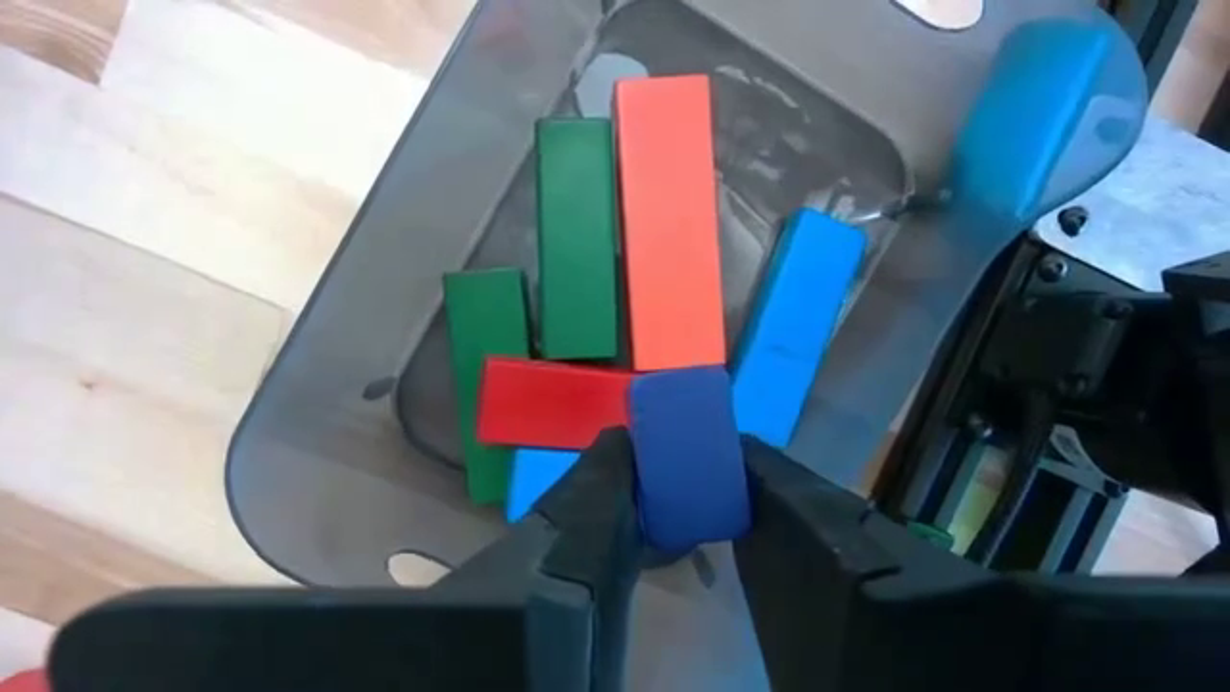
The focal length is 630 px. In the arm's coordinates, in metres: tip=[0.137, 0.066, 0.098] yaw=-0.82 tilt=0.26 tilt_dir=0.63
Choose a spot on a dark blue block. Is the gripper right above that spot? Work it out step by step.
Dark blue block: pixel (685, 452)
Where the gripper would land: (683, 456)
Offset right in the picture ≈ -0.002 m
Offset up in the picture ≈ 0.006 m
Picture right, in the arm's axes = (cos(yaw), sin(yaw)) = (cos(-0.82), sin(-0.82)) = (0.682, -0.731)
Picture up, in the arm's axes = (-sin(yaw), cos(yaw)) = (0.731, 0.682)
Move = offset right × picture right + offset up × picture up = -0.002 × (0.682, -0.731) + 0.006 × (0.731, 0.682) = (0.003, 0.006) m
New position = tip + move = (0.137, 0.066) + (0.003, 0.006) = (0.140, 0.072) m
Distance to move = √(0.003² + 0.006²) = 0.007 m
Lined up (within 0.02 m)? 0.007 < 0.02, so yes
